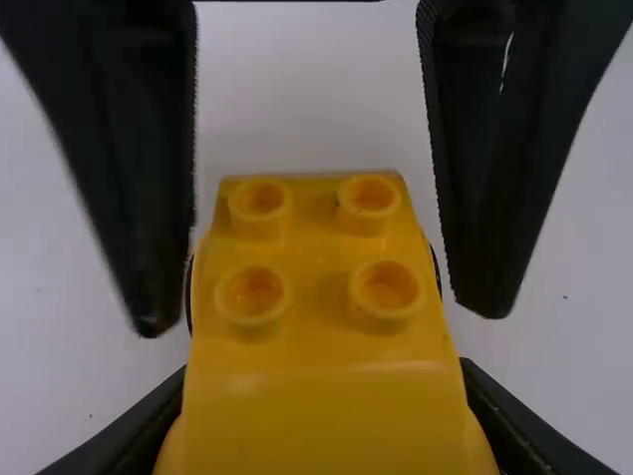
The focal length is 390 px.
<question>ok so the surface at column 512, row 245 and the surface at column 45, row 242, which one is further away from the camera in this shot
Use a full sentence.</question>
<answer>Between the surface at column 512, row 245 and the surface at column 45, row 242, the more distant from the lens is the surface at column 45, row 242.</answer>
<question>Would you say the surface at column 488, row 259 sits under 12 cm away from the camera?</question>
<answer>Yes</answer>
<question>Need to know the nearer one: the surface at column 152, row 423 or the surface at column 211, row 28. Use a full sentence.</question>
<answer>Between the surface at column 152, row 423 and the surface at column 211, row 28, the one more in the foreground is the surface at column 152, row 423.</answer>
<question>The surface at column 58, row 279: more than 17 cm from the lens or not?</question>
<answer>No</answer>
